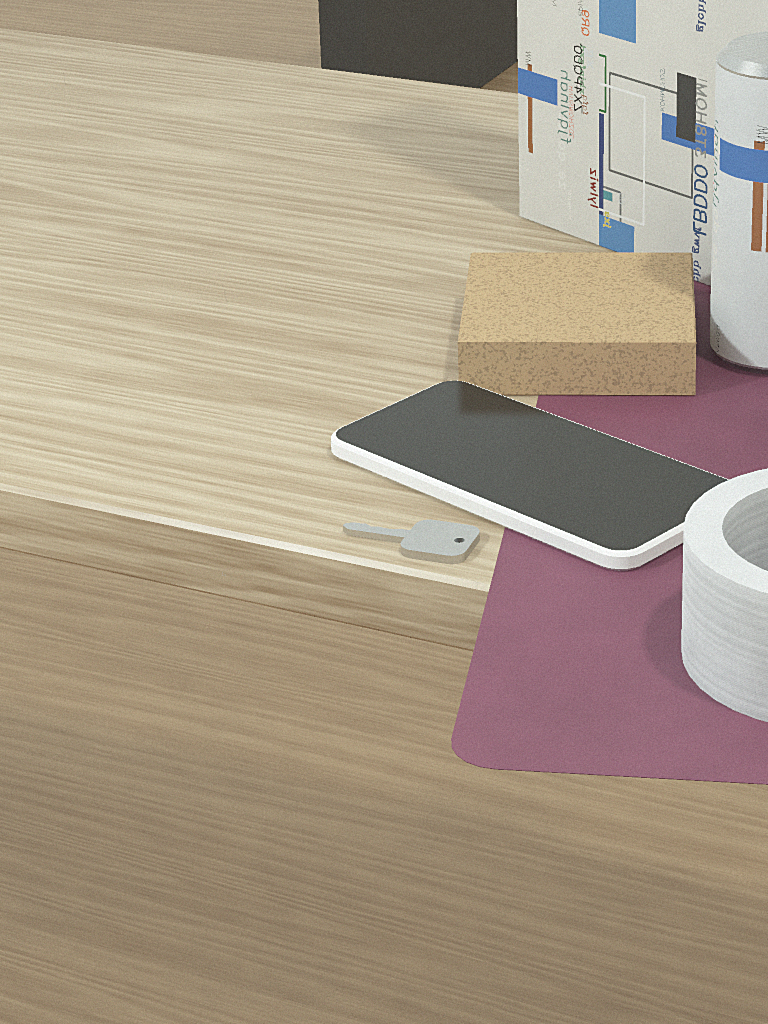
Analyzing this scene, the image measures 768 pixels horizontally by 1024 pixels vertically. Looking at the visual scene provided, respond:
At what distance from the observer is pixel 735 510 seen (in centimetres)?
95.0

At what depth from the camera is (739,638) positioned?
2.975 feet

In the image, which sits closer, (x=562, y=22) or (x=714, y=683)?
(x=714, y=683)

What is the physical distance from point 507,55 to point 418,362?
2.379m

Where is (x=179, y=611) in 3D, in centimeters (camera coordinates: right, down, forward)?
(-16.8, 8.2, 228.4)

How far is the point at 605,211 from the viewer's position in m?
1.280

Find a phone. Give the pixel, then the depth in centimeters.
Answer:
(530, 472), 106.5 centimeters

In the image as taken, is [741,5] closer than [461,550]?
No

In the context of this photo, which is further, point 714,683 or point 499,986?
point 499,986

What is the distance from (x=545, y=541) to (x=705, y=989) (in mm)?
850

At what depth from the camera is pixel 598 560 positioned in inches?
39.76

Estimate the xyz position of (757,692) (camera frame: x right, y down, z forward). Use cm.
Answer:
(12.3, 5.9, 91.0)

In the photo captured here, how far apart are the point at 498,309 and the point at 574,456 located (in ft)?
0.367

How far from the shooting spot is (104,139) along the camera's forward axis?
57.02 inches

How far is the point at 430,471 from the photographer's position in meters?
1.068

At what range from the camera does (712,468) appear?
1081 millimetres

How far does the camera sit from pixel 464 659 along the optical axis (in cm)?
219.8

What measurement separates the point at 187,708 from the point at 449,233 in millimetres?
898
